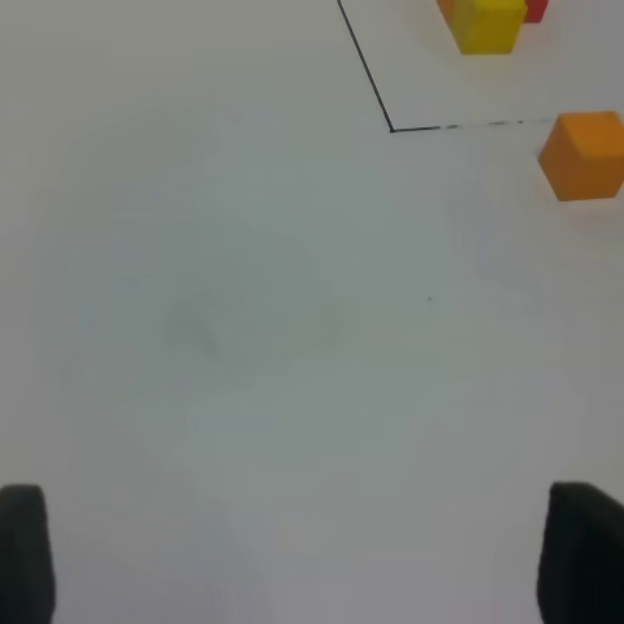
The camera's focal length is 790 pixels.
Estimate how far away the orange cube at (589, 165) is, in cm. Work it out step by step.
Physical size ≈ 5.3 cm
Opposite edges: (587, 114), (591, 198)
Size in the image = sqrt((591 - 587)^2 + (198 - 114)^2) = 84 px
Depth = focal length * physical size / size in the image = 790 * 5.3 / 84 = 49.8 cm
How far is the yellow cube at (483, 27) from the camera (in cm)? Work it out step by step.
Physical size ≈ 5.2 cm
Opposite edges: (451, 27), (520, 27)
Size in the image = 520 - 451 = 69 px
Depth = focal length * physical size / size in the image = 790 * 5.2 / 69 = 59.5 cm
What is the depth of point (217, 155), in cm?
51.2
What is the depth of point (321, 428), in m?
0.40
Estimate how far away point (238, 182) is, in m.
0.50
